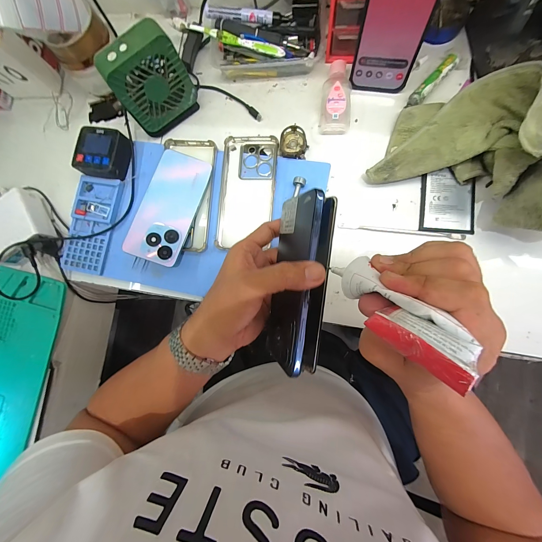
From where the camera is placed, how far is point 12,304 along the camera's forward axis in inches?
16.07

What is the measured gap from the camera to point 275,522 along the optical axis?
0.588ft

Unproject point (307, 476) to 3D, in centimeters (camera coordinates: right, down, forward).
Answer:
(3.3, 18.4, 22.7)

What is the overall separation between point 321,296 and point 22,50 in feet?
1.84

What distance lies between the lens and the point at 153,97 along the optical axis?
13.71 inches

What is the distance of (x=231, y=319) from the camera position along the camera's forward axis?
0.709 ft

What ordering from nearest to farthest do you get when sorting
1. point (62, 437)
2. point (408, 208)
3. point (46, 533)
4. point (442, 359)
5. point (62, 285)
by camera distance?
point (442, 359)
point (46, 533)
point (62, 437)
point (408, 208)
point (62, 285)

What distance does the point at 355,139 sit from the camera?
370 mm

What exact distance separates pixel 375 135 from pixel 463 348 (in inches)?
13.28

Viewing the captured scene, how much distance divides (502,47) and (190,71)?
45.2cm

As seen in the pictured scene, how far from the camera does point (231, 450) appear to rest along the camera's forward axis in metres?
0.23

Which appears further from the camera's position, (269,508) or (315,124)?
(315,124)

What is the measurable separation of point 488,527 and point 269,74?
23.88 inches

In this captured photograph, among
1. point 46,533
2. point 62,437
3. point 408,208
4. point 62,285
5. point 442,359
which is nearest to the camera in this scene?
point 442,359

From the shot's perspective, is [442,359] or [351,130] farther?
[351,130]

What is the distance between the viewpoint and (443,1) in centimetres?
36.2

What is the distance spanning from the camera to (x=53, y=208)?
0.42 m

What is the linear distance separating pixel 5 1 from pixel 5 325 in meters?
0.43

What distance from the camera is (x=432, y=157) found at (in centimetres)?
31.9

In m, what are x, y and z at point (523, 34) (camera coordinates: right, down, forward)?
(0.339, -0.318, 0.340)

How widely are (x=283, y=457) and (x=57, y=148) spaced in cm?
58.6

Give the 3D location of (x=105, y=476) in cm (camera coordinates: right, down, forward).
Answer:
(-12.8, 15.9, 19.6)

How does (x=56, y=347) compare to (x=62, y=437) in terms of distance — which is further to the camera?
(x=56, y=347)
